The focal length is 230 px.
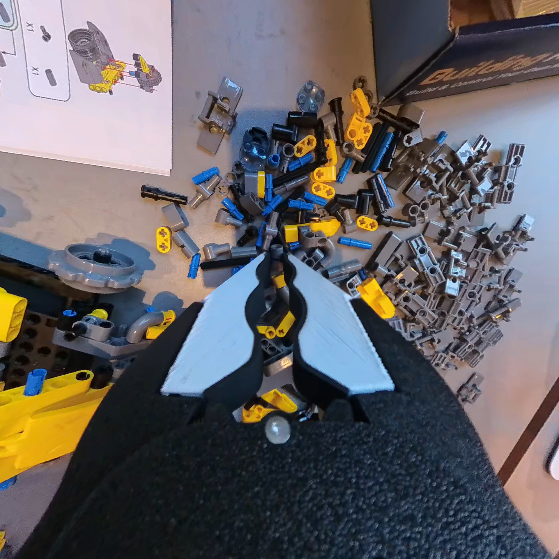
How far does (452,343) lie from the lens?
19.3cm

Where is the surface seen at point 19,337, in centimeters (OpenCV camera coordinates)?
(-13.0, 2.9, 11.7)

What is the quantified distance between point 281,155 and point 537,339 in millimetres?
272

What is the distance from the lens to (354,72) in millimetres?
138

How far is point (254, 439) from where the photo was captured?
1.96 inches

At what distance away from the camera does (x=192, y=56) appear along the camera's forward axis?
12.5cm

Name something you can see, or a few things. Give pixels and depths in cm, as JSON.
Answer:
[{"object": "small grey connector", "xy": [276, 249], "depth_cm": 14.4}, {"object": "dark cardboard box", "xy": [423, 45], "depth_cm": 10.1}]

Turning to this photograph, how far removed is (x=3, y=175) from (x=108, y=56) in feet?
0.276

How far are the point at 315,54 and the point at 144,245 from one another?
149 millimetres

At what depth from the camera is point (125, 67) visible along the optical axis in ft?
0.398

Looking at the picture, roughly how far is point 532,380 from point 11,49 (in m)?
0.437

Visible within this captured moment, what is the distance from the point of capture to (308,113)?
134mm

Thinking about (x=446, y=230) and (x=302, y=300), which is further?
(x=446, y=230)

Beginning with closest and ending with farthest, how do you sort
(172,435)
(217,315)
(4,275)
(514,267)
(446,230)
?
(172,435) → (217,315) → (4,275) → (446,230) → (514,267)

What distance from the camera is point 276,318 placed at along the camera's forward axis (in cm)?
16.5

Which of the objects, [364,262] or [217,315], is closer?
[217,315]

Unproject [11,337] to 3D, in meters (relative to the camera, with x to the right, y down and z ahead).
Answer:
(-0.129, 0.028, 0.113)

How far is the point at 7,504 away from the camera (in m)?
0.174
